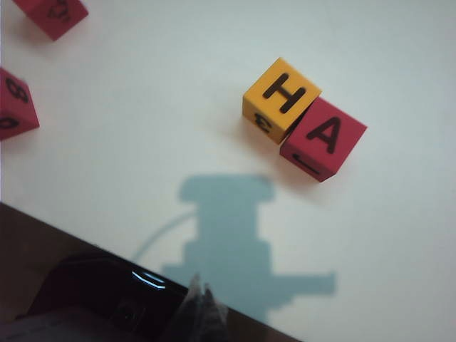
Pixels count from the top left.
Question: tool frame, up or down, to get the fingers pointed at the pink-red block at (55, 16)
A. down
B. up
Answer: B

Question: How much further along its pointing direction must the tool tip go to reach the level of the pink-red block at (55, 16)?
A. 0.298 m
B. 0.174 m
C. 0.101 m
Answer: A

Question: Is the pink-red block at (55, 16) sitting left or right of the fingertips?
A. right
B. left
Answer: B

